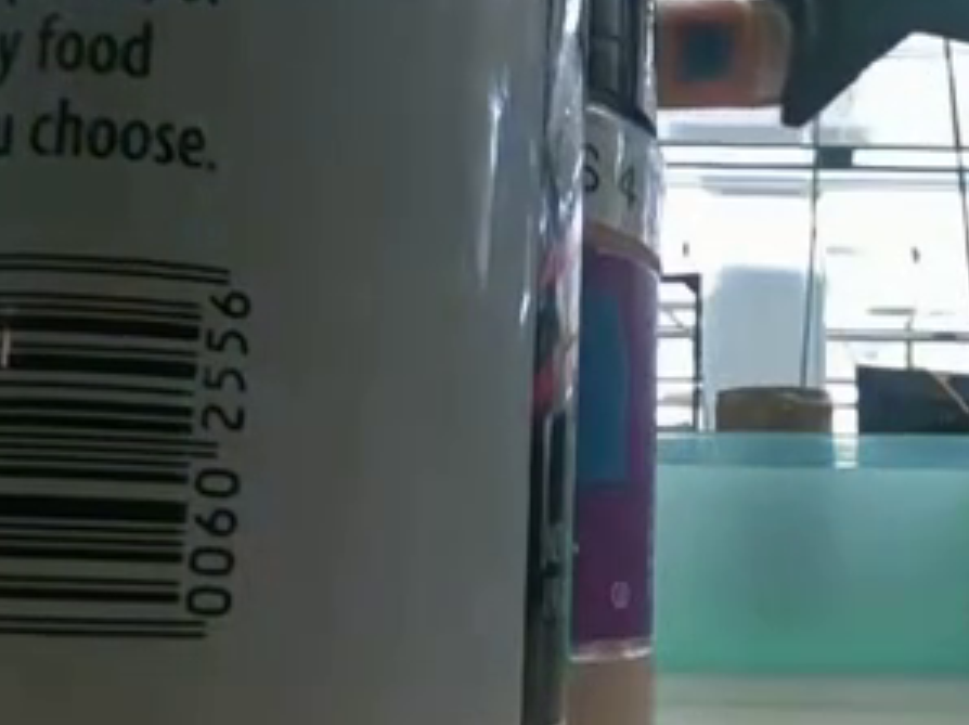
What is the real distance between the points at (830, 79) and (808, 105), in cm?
1.7
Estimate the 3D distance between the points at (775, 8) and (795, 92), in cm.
4.9
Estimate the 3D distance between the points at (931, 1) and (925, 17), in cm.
0.6
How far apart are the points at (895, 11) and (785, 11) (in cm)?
12.7
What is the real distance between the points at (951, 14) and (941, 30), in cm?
0.6
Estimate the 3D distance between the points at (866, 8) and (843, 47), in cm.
8.0
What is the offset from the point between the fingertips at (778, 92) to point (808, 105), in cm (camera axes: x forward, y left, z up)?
-2.1, -1.0, -1.2
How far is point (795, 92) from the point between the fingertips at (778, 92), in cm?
3.0
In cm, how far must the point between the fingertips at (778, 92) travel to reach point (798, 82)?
3.5
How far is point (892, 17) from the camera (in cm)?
36.8
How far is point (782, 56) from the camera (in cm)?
49.8
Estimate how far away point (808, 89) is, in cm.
46.0
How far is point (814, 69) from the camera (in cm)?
45.0
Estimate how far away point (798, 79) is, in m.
0.46
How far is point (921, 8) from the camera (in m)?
0.37
